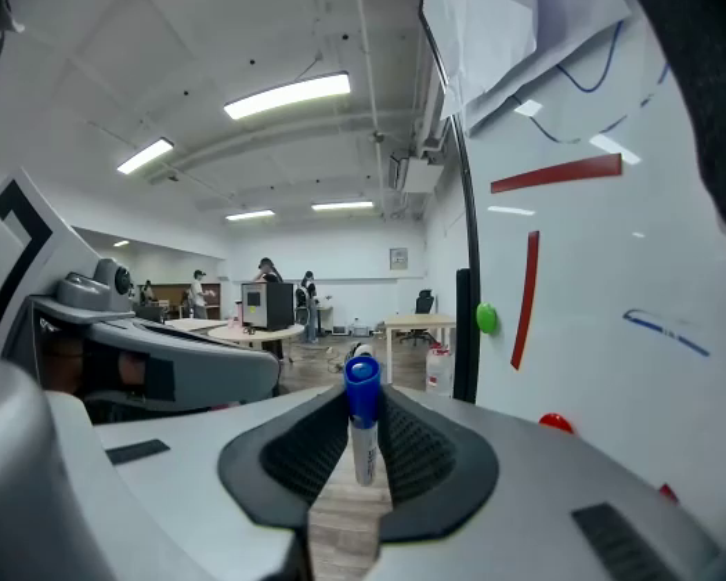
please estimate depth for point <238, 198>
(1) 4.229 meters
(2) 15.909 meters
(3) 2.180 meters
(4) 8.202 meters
1
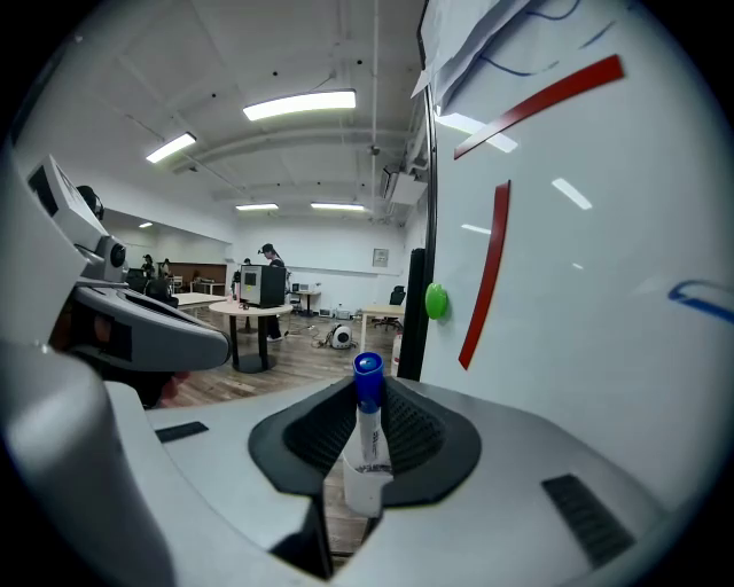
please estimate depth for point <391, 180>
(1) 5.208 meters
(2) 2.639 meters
2
